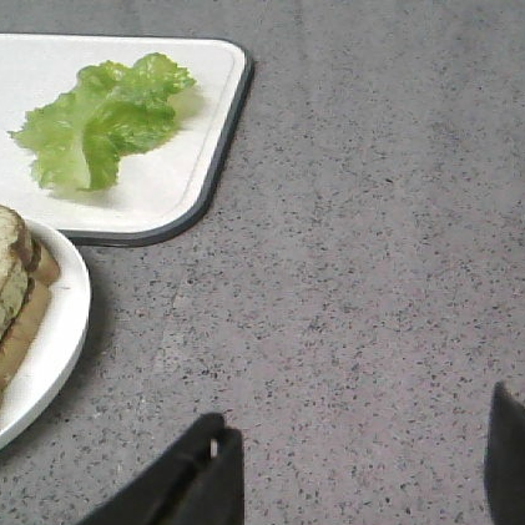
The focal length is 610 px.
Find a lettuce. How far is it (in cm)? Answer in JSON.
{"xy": [116, 115], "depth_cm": 43.8}
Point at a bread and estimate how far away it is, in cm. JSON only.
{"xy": [5, 271], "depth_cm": 32.0}
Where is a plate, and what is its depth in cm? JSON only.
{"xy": [55, 349], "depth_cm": 32.9}
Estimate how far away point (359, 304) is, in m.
0.355
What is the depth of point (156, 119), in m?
0.442
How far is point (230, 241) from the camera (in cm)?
39.0
